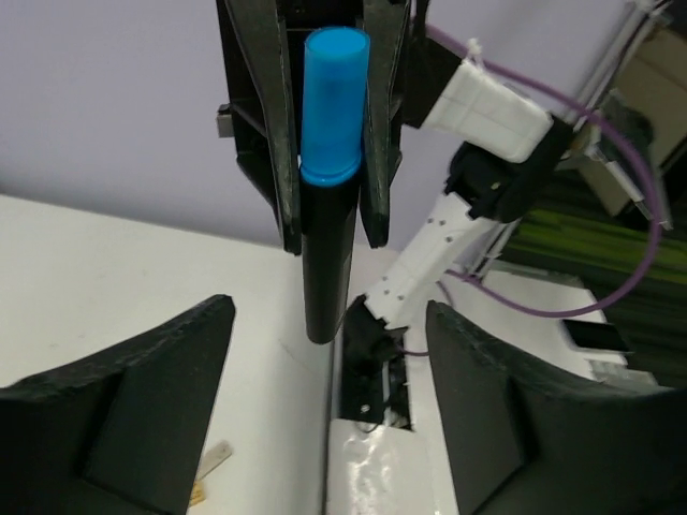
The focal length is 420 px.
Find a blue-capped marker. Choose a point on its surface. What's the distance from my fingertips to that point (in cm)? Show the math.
Where the fingertips would meet: at (326, 308), depth ≈ 14.9 cm
Blue-capped marker: at (337, 50), depth ≈ 9.8 cm
Forward = object depth - fingertip depth = 9.8 - 14.9 = -5.1 cm
Right of the fingertips ≈ 0.5 cm
Down from the fingertips ≈ -6.6 cm
Total distance = sqrt(forward^2 + right^2 + down^2) = sqrt((-5.1)^2 + 0.5^2 + (-6.6)^2) = 8.4 cm
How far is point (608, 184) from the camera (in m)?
3.122
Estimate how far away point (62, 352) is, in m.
0.594
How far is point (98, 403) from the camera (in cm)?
7.1
